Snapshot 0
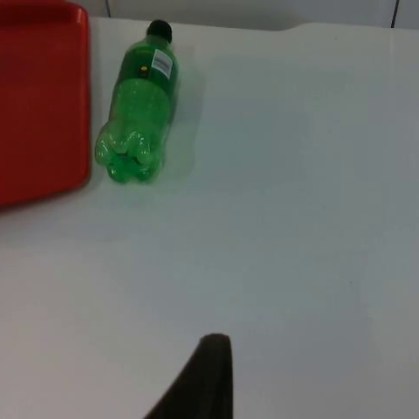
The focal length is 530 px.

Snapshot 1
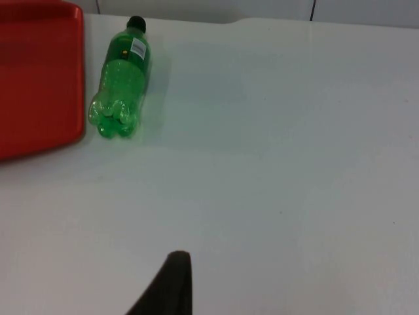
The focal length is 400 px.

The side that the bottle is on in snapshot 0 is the left.
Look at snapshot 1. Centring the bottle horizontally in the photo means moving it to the right.
